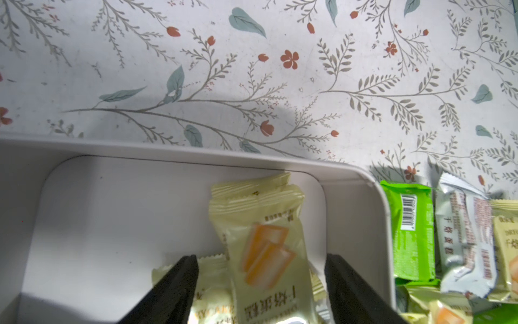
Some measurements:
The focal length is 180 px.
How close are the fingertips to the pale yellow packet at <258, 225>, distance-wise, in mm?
Roughly 19 mm
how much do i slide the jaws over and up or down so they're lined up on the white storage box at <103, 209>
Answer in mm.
96 mm left, 12 mm up
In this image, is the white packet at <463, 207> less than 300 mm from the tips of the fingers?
Yep
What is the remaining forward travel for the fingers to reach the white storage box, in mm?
Roughly 26 mm
